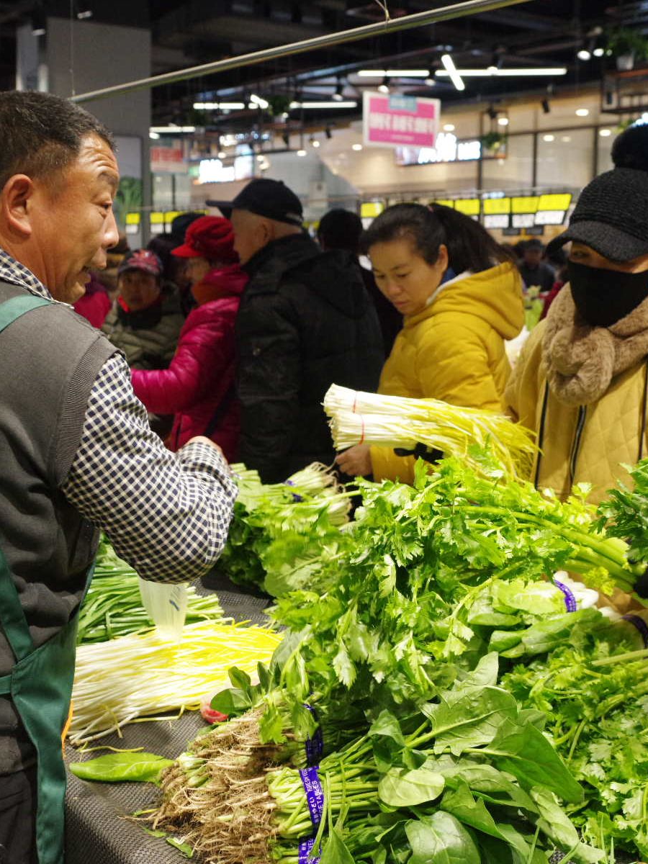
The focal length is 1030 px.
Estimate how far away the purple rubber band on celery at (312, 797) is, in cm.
163.9
